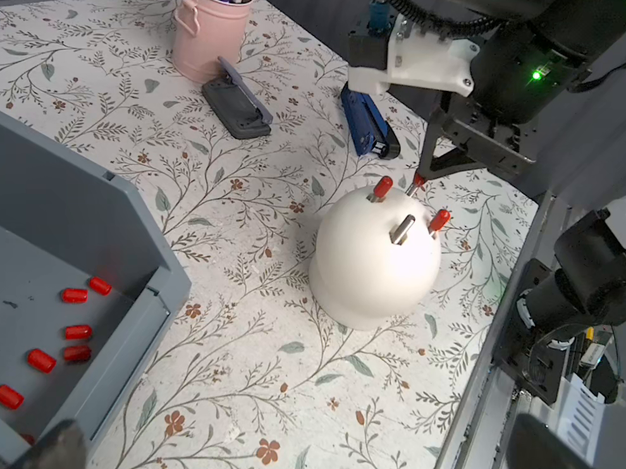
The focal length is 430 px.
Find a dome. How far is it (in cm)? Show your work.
Position in the image: (371, 265)
Endpoints: (336, 320), (411, 198)
Size in the image = sqrt((411 - 336)^2 + (320 - 198)^2) = 143 px
Actual size: about 13.0 cm
Distance = focal length * actual size / size in the image = 430 * 13.0 / 143 = 39.1 cm
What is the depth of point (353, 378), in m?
0.389
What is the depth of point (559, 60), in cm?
23.9
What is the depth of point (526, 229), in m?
0.645
